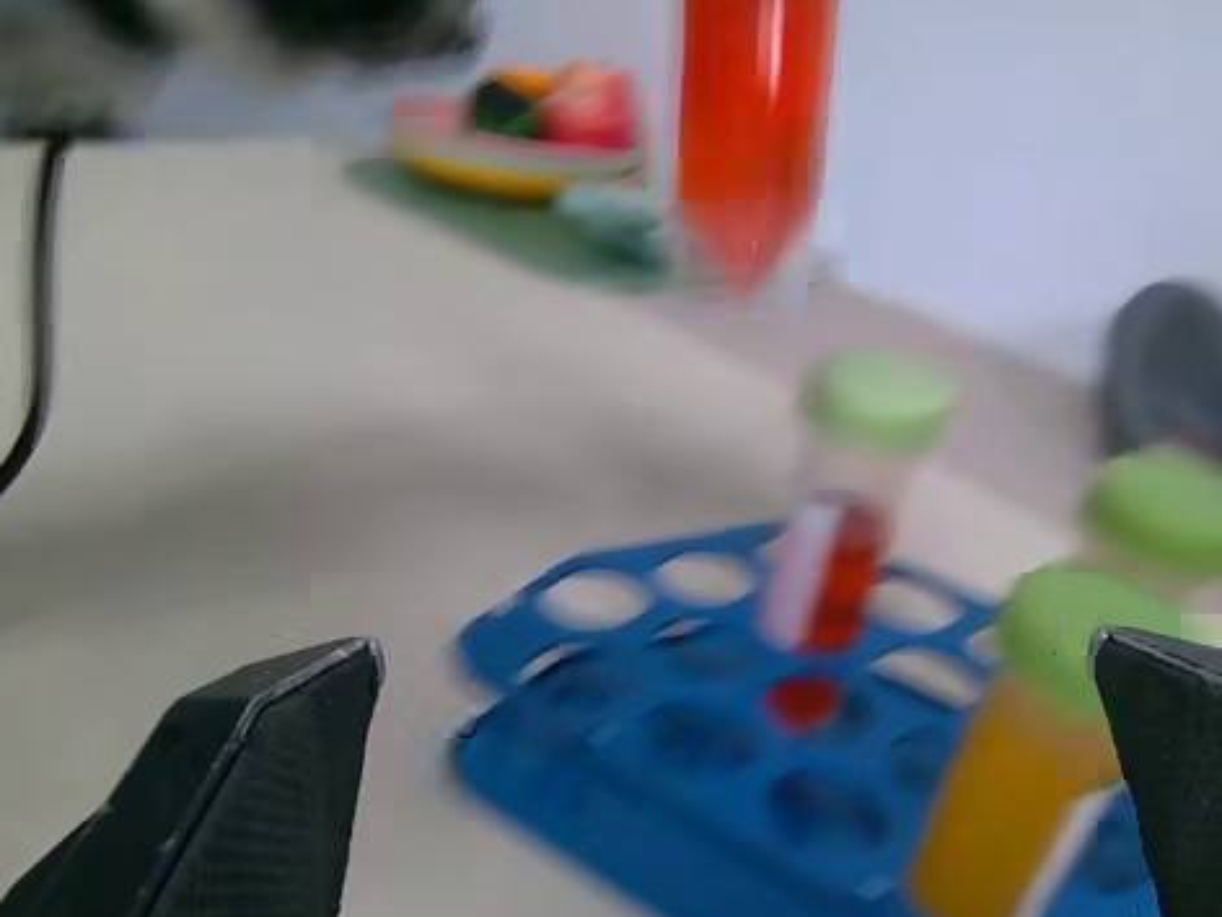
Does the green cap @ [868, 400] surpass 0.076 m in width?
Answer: no
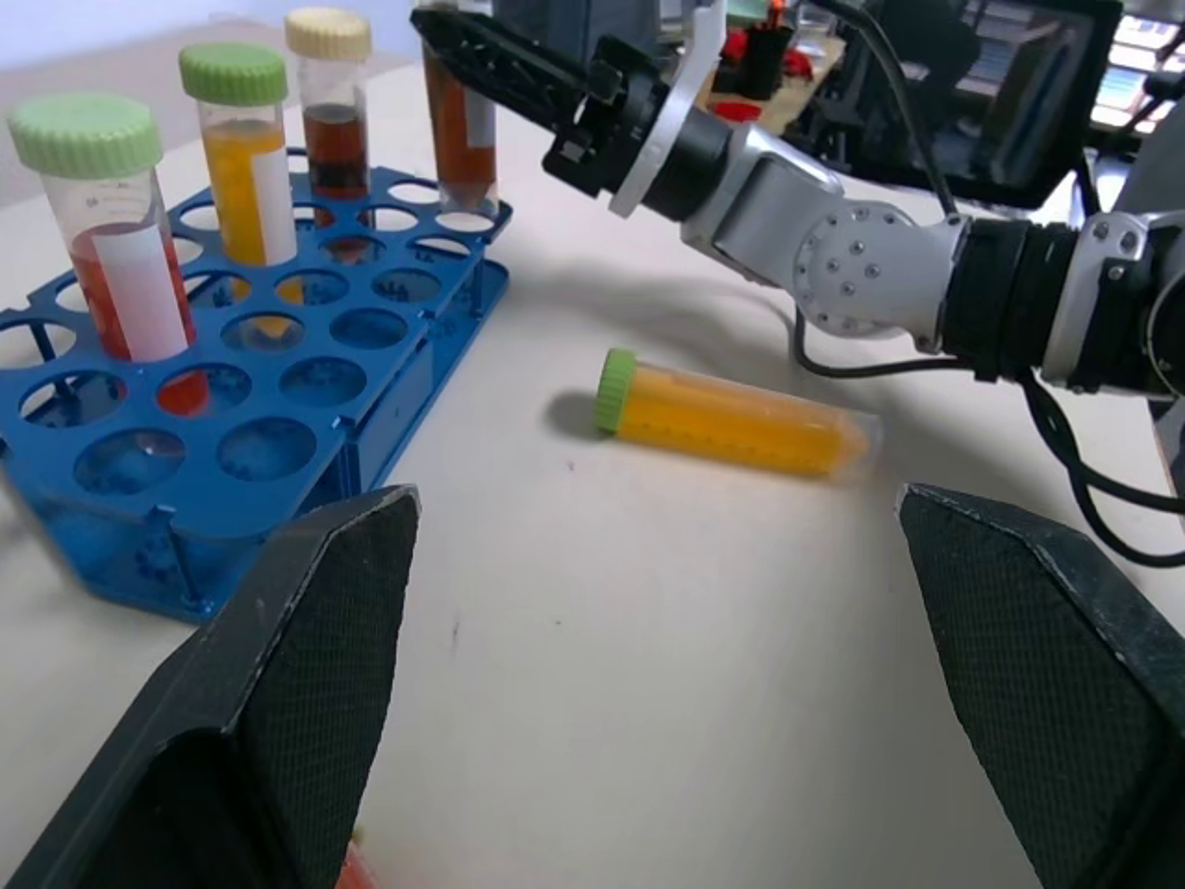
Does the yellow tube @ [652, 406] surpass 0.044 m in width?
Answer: no
